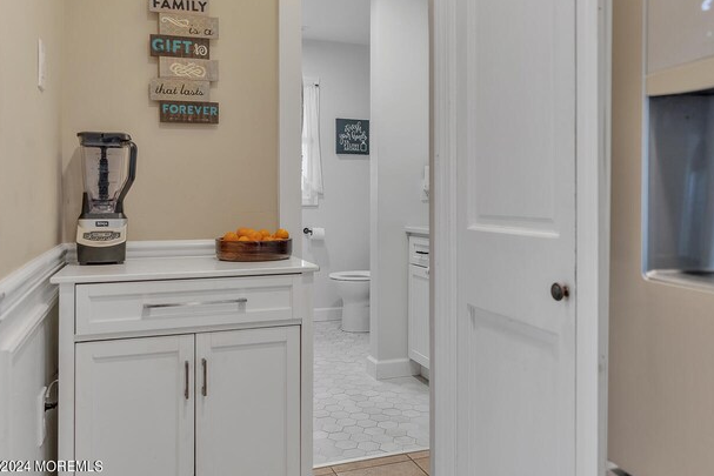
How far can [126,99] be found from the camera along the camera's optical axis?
7.16 ft

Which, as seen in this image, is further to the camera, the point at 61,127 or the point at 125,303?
the point at 61,127

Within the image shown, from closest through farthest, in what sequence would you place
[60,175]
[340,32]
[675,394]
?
[675,394] < [60,175] < [340,32]

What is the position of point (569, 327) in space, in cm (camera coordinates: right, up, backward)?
(42, -17, -109)

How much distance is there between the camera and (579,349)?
106 cm

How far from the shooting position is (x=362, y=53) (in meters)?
5.54

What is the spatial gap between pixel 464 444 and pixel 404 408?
63.1 inches

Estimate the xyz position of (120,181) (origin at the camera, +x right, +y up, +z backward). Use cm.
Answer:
(-86, 21, -206)

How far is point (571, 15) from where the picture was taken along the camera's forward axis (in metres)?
1.08

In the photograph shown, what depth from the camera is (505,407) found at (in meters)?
1.34

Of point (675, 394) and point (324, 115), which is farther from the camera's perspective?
point (324, 115)

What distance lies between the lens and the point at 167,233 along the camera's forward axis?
225cm

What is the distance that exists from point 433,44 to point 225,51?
1033 mm

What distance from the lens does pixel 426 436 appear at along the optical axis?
8.73ft

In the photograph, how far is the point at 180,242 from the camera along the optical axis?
2247 millimetres

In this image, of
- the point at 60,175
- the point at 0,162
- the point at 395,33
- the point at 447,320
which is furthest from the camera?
the point at 395,33

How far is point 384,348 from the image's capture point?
11.8 ft

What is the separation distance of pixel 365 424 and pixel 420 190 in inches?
61.3

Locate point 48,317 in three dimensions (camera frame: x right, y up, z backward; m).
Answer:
(-0.95, -0.25, -1.74)

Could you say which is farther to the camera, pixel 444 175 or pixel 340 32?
pixel 340 32

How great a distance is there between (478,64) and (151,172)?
54.4 inches

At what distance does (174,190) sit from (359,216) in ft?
11.1

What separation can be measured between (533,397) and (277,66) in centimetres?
172
